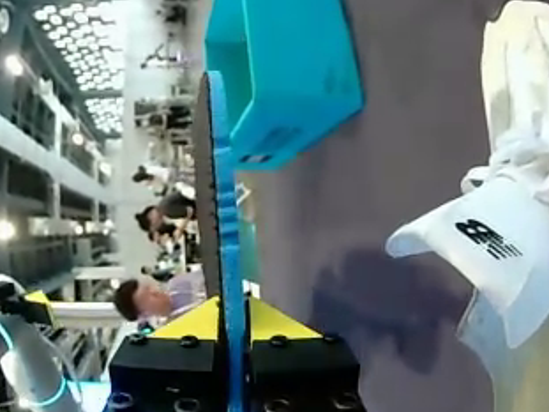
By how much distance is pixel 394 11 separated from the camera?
343 millimetres

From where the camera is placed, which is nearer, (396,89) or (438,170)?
(438,170)

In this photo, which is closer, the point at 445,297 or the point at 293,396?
the point at 293,396

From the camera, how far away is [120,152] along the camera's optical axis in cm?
657.1

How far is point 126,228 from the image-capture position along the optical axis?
6.786 m

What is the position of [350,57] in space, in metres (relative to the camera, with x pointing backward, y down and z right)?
(-0.430, -0.181, 0.098)

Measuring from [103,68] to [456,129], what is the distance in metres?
7.365

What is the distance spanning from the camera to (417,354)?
0.352 metres

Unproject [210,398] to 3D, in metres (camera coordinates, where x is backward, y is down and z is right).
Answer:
(-0.077, 0.045, -0.013)

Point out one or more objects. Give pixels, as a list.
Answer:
- insole (216, 190)

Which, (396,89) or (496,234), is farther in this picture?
(396,89)

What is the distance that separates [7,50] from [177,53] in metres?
3.264

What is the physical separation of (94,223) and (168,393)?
25.568 feet

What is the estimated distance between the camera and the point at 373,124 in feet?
1.366

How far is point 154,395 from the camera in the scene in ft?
0.241

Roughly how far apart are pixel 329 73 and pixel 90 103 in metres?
7.323

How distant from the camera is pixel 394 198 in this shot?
390 mm

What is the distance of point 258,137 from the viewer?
51.7 centimetres
